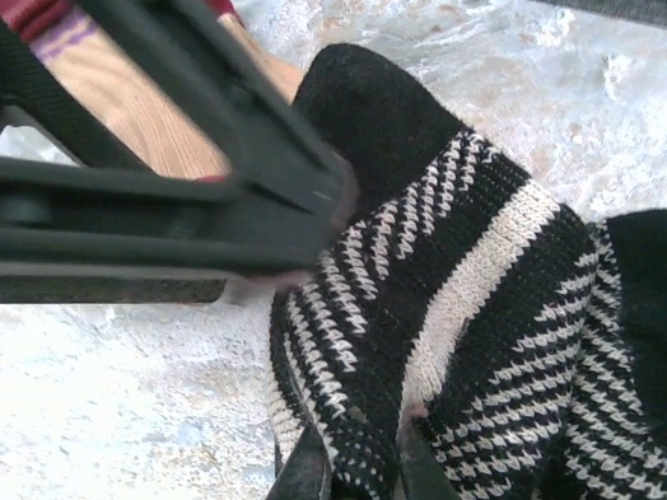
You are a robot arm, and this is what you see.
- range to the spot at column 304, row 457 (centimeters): 7.3
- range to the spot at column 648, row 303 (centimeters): 10.3
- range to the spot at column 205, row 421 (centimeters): 13.9
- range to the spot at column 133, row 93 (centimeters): 22.9
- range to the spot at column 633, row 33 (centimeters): 19.2
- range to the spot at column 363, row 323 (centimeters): 8.6
